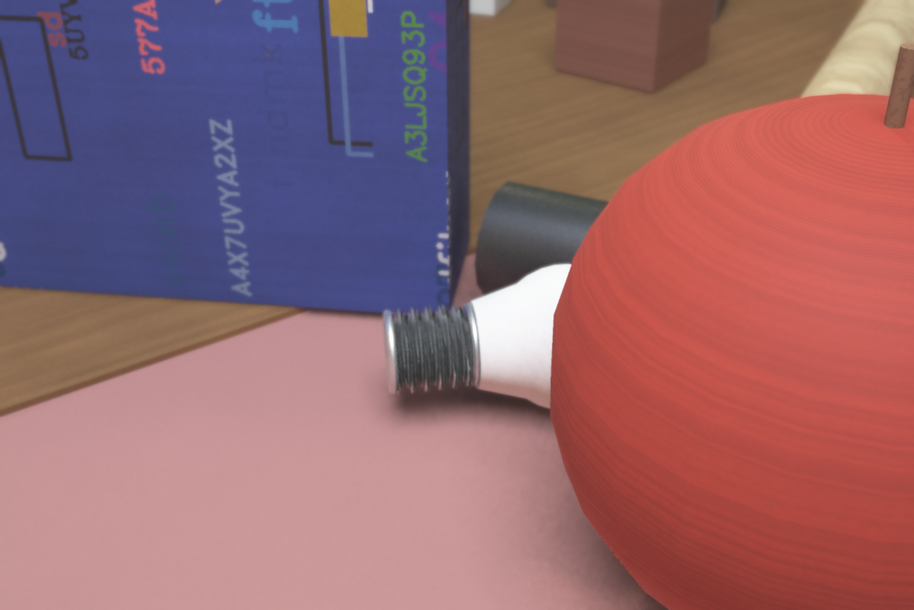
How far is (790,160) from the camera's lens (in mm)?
134

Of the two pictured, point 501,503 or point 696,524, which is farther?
point 501,503

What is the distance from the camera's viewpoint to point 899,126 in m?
0.137

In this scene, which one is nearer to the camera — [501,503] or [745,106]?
[501,503]

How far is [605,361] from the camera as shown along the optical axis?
0.138m

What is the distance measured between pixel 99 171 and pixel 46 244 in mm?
25

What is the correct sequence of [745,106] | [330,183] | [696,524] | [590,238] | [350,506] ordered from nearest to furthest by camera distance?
[696,524], [590,238], [350,506], [330,183], [745,106]

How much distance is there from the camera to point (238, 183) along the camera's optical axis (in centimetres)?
23.2

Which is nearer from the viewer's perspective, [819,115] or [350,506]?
[819,115]

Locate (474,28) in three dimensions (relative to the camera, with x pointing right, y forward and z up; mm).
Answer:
(7, 426, 109)

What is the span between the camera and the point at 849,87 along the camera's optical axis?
29.4cm

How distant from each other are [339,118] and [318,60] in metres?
0.012

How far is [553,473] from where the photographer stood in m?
0.199

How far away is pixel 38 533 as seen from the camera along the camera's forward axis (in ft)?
0.613

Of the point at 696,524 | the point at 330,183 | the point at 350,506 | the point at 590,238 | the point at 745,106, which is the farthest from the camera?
the point at 745,106

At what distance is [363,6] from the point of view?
0.681 ft

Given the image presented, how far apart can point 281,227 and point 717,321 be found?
0.429 feet

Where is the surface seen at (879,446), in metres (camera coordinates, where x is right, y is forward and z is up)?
(0.046, 0.118, -0.015)

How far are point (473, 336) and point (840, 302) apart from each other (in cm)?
9.1

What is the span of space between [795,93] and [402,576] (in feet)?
0.819

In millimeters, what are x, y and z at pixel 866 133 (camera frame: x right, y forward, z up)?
(51, 136, 21)

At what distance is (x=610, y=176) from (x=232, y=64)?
126 millimetres

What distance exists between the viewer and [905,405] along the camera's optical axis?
0.117 metres
